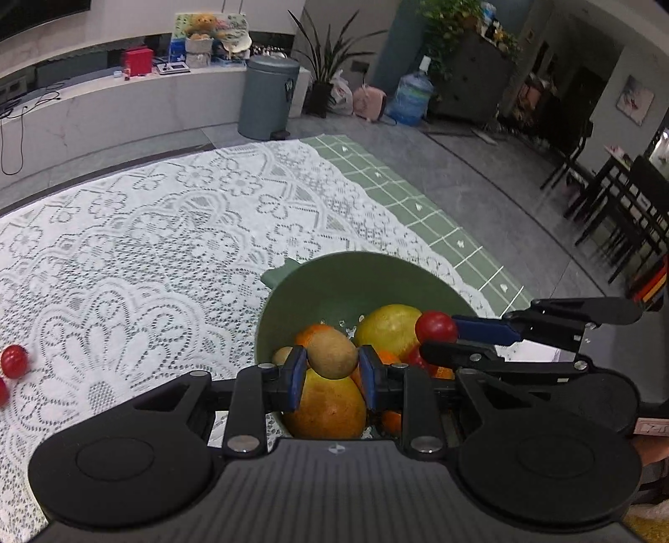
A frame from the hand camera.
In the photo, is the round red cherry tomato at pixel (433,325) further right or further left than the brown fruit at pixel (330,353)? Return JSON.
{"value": "right"}
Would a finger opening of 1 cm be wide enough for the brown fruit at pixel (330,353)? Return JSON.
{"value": false}
